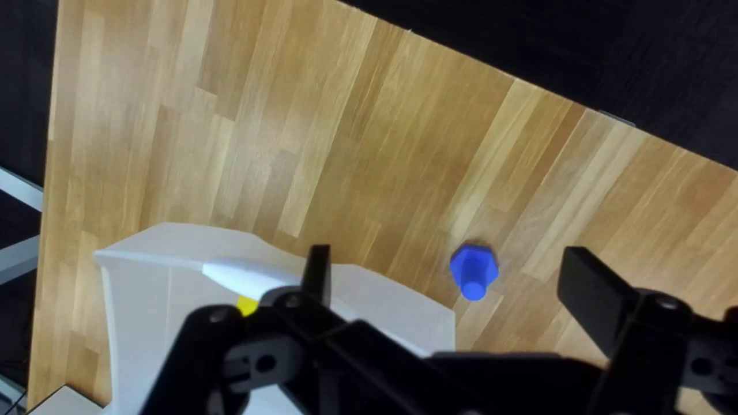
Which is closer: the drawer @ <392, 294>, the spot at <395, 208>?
drawer @ <392, 294>
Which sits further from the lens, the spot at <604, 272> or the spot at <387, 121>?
spot at <387, 121>
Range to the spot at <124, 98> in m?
0.483
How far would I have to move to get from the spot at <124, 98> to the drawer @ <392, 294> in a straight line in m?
0.398
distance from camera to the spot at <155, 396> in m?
0.083
